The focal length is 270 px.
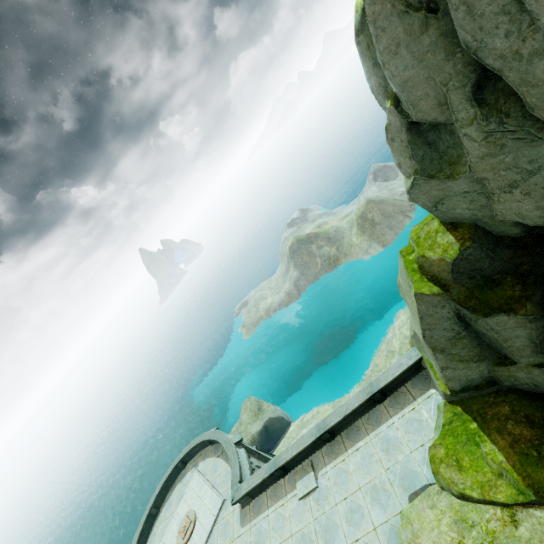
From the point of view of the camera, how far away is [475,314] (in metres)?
8.84

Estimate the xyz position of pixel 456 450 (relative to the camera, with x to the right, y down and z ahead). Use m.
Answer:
(6.91, 6.69, 10.16)

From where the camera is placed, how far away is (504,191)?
20.7ft

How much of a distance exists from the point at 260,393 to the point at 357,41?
4473 centimetres

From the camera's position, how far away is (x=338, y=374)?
33.9 metres

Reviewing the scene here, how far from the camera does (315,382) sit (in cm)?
3575

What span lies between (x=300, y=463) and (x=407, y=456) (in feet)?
21.1

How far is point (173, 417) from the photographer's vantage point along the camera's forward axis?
7006cm

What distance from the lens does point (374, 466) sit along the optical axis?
1268cm

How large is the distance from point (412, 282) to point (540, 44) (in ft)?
23.7

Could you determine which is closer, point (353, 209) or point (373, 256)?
point (373, 256)

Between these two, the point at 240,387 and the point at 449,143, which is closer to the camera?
the point at 449,143

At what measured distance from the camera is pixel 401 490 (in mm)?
11328

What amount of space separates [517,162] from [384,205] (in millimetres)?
39002

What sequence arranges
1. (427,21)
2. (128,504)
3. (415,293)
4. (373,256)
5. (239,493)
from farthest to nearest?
(128,504) → (373,256) → (239,493) → (415,293) → (427,21)

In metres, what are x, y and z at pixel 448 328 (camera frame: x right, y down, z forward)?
(6.45, 2.07, 9.95)

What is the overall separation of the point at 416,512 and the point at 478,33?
14196mm

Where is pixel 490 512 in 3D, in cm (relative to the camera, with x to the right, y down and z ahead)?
(699, 770, 869)

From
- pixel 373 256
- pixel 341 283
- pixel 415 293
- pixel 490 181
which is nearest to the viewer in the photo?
pixel 490 181

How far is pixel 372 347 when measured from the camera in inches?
1219

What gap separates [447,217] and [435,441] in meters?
8.77

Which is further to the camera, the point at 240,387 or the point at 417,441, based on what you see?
the point at 240,387

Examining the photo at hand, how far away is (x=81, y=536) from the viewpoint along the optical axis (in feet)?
245
